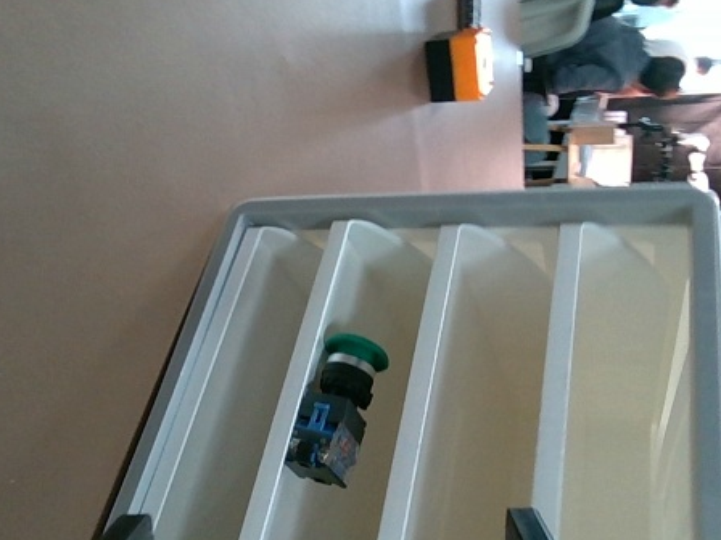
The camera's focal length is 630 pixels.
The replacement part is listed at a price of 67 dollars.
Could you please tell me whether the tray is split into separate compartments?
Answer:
Yes, the tray is split into several long compartments.
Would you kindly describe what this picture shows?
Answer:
A push button with a green cap lies in one slot of a divided light-coloured tray on a plain surface, with an orange and black object nearby and people in the background.
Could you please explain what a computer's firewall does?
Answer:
A firewall monitors network traffic and blocks connections that its rules do not allow.
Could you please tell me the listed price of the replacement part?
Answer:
67 dollars
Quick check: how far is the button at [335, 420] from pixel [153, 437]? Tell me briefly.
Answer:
10.3 cm or so.
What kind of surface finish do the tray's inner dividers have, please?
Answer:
Smooth and plain
